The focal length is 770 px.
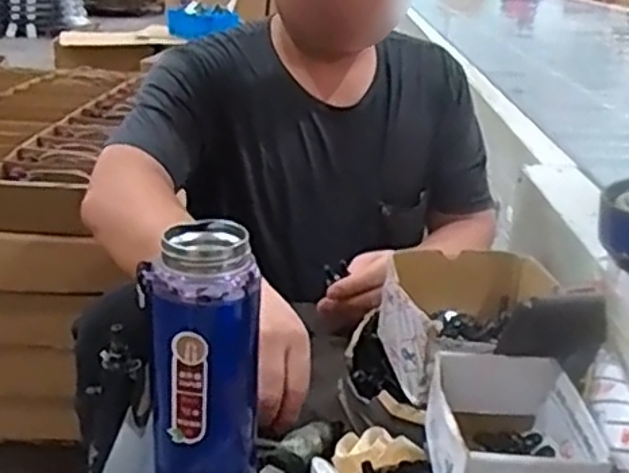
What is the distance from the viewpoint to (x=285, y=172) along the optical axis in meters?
1.04

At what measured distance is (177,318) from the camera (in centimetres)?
53.5

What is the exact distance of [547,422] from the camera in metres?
0.54

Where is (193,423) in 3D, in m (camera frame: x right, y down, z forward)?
(-0.086, 0.133, 0.550)

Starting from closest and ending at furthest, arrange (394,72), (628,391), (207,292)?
(628,391) < (207,292) < (394,72)

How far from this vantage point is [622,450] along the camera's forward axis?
0.44 metres

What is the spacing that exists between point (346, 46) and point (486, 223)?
32.5 cm

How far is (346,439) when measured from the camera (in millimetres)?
588

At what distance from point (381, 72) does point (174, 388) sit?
2.209ft

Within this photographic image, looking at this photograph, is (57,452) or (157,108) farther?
(57,452)

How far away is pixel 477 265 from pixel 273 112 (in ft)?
1.32

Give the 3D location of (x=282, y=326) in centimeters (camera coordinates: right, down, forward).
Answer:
(-2.8, 8.0, 68.7)

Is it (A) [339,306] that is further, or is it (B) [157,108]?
(B) [157,108]

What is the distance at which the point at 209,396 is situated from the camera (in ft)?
1.86

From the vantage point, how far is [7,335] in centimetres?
140.9

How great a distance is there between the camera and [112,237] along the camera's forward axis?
898 mm

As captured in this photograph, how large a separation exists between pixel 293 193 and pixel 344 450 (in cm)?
52.2

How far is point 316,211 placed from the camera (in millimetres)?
1063

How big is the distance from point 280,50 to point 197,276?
23.70 inches

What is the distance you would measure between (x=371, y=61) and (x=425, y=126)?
0.12 meters

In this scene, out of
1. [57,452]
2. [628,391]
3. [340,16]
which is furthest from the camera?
[57,452]

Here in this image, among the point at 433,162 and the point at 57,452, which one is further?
the point at 57,452

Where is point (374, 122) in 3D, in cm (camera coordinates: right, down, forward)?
(8.4, -16.0, 108.0)
